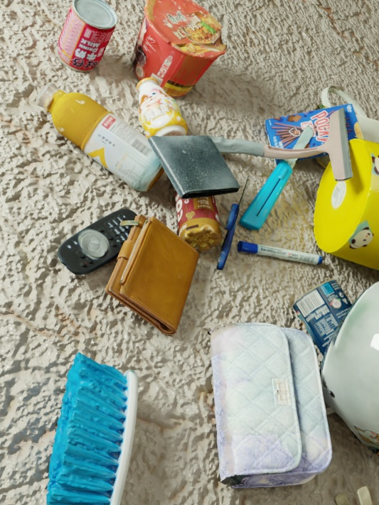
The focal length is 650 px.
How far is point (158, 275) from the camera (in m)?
0.81
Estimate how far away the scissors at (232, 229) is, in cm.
92.8
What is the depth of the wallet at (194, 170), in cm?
90.5
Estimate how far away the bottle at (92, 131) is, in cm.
89.2
